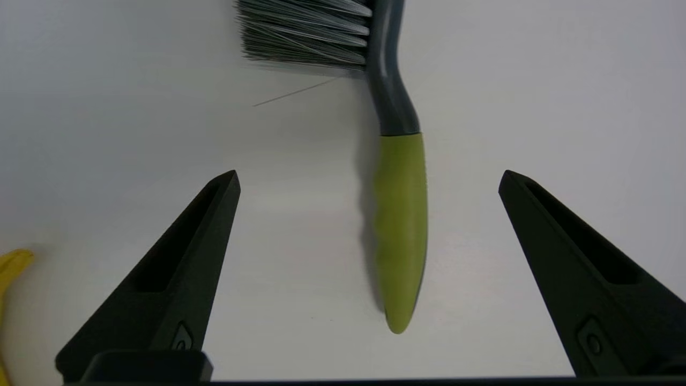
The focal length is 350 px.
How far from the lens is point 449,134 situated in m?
0.201

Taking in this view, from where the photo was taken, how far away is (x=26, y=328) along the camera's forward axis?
0.658 feet

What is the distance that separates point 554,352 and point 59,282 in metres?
0.313

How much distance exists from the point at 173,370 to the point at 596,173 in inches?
9.60

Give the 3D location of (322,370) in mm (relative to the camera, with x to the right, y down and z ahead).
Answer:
(-16, 110, 220)

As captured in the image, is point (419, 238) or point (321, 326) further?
point (321, 326)

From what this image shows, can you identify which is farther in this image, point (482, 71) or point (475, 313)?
point (475, 313)

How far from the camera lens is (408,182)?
17.6 cm

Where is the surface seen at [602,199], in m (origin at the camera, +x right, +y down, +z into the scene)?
(0.160, 0.001, 0.215)

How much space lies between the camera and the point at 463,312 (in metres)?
0.221

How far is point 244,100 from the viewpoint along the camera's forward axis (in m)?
0.189

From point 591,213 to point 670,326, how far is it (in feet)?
0.586

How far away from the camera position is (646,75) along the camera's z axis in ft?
0.671

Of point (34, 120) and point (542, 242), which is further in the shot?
point (34, 120)

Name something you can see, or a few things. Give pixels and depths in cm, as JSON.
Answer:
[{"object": "brush", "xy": [399, 225], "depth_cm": 18.0}]

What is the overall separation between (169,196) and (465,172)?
0.564ft

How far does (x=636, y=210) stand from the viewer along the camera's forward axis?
0.715 feet

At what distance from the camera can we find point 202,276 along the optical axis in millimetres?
87
